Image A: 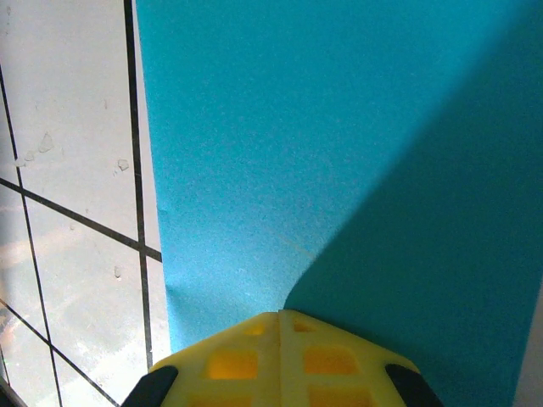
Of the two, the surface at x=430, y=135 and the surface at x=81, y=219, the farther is the surface at x=81, y=219.
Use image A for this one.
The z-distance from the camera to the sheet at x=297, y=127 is 77 millimetres.
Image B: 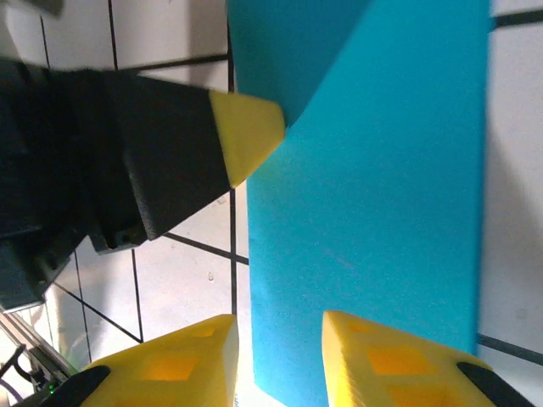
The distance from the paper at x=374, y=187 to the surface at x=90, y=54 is 213 millimetres.
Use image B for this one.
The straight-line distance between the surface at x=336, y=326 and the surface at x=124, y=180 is 85 millimetres.
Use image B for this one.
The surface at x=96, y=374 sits 63 millimetres from the camera.
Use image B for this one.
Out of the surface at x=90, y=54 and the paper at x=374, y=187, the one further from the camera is the surface at x=90, y=54.
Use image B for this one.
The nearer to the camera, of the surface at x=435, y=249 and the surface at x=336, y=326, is the surface at x=336, y=326.
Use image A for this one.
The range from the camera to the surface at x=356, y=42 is 65 millimetres.
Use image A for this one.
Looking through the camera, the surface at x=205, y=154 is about 94 millimetres away.
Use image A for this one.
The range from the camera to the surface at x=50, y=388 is 230 millimetres.
